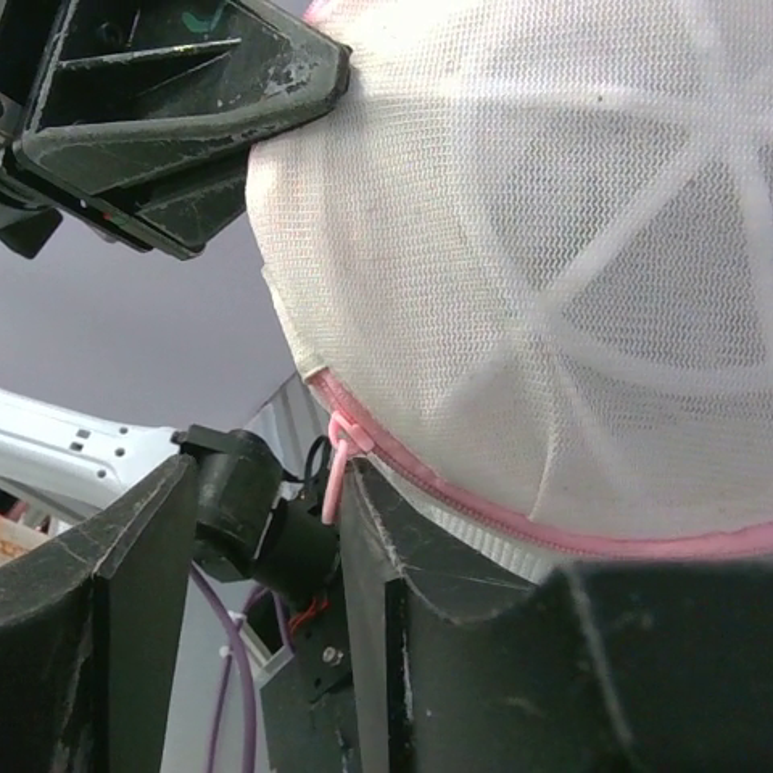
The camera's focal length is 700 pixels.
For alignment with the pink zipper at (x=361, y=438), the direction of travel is right.
